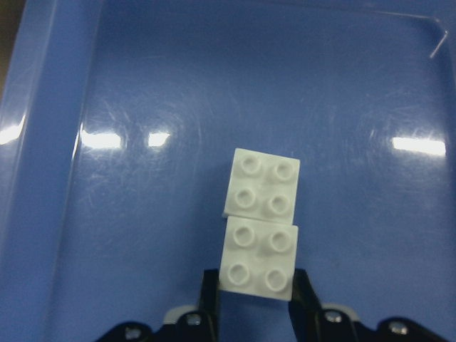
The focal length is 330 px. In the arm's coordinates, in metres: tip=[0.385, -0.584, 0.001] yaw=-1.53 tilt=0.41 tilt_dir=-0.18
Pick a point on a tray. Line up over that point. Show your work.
Tray: at (43, 156)
Spot straight below the gripper: (254, 292)
Gap right in the image ≈ -0.100 m
Gap up in the image ≈ 0.062 m
Image right, in the arm's axes = (cos(yaw), sin(yaw)) = (cos(-1.53), sin(-1.53)) = (0.041, -0.999)
Image up, in the arm's axes = (-sin(yaw), cos(yaw)) = (0.999, 0.041)
Move = gap right × image right + gap up × image up = -0.100 × (0.041, -0.999) + 0.062 × (0.999, 0.041) = (0.058, 0.102) m
New position = tip + move = (0.385, -0.584) + (0.058, 0.102) = (0.443, -0.482) m
Length of the move = √(0.058² + 0.102²) = 0.117 m
Lined up to begin with (within 0.02 m)? 0.117 ≥ 0.02, so no
